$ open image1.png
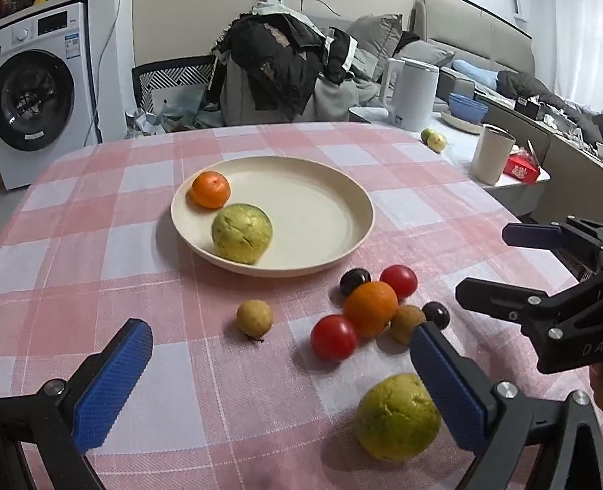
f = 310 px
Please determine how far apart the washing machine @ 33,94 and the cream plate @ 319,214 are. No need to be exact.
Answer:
Just about 1796 mm.
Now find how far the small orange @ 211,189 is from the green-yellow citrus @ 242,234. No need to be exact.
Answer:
It's about 114 mm.
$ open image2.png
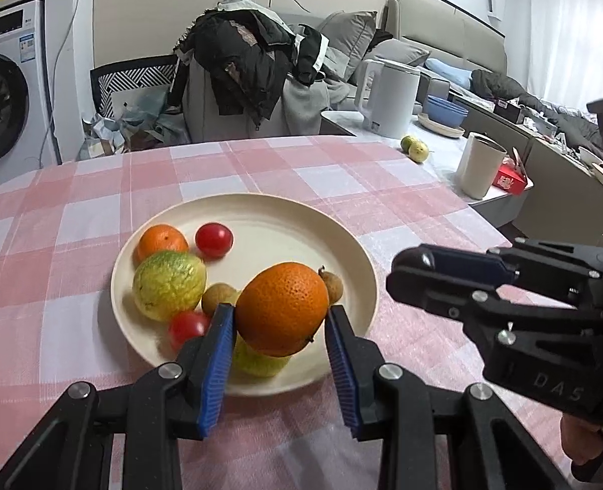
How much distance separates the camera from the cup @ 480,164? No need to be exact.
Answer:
About 715 mm.
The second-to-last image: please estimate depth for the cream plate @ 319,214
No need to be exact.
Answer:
About 382 mm.
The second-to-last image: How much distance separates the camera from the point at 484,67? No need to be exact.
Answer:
That's 2463 mm.
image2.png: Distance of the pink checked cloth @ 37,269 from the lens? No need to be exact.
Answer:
Maybe 240 mm.
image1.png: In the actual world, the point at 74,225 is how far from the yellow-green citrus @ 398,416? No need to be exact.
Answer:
I get 408 mm.
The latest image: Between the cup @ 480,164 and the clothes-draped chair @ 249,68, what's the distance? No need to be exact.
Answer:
Somewhere around 961 mm.
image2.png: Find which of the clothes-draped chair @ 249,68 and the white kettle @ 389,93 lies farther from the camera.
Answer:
The clothes-draped chair, I'd say.
